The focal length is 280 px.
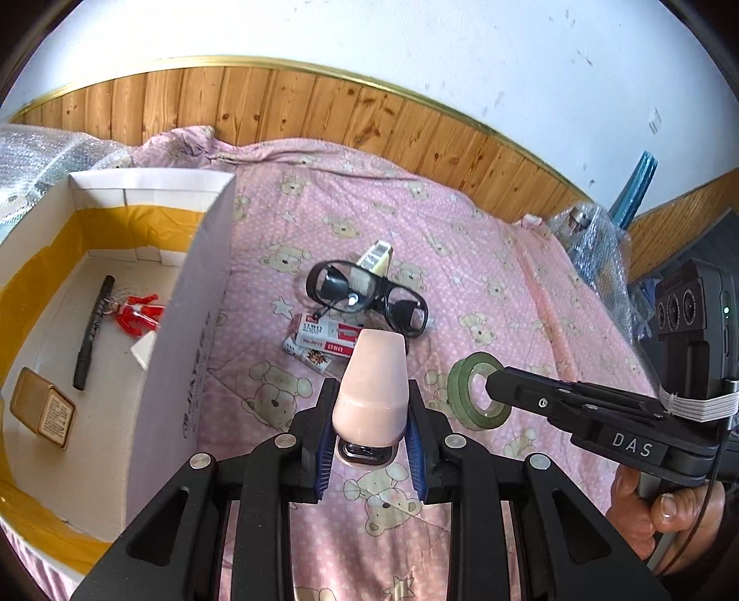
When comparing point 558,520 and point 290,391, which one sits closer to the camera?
point 558,520

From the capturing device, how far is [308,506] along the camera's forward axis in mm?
172

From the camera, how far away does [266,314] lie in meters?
0.275

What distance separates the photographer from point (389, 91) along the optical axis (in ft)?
1.450

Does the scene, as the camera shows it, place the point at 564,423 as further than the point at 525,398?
No

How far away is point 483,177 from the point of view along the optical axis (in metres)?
0.632

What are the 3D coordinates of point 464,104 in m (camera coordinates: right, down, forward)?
(0.212, -0.464, 0.479)

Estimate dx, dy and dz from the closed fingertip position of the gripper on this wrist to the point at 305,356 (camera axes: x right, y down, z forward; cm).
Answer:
(-5.9, 0.5, 12.5)

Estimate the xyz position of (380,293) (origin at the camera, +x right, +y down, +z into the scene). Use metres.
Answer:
(0.012, -0.020, 0.293)

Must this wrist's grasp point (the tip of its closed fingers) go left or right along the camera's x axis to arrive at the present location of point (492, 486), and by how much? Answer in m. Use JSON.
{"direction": "right", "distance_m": 0.031}

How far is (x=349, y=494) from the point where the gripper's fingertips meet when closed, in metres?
0.124

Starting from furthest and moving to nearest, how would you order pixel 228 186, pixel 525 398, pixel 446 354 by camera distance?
1. pixel 446 354
2. pixel 228 186
3. pixel 525 398

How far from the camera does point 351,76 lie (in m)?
0.406

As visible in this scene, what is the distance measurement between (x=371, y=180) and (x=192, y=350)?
51.5 centimetres

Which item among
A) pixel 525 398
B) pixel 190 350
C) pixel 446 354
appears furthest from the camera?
pixel 446 354

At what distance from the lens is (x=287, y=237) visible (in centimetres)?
37.1

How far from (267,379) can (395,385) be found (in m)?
0.172

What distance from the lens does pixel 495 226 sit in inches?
26.05

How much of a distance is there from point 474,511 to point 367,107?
2.035 ft

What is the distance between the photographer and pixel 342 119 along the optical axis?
477mm

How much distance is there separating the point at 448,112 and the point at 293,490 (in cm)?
67.6

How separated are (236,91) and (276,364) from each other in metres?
0.521

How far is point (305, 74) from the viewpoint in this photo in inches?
15.15

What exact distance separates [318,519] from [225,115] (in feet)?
2.122

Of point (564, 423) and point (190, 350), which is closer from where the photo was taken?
point (564, 423)

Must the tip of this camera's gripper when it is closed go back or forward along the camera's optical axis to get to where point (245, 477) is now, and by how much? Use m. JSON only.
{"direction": "back", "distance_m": 0.071}

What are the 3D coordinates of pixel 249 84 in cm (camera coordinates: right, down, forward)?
(-22.9, -43.7, 37.2)
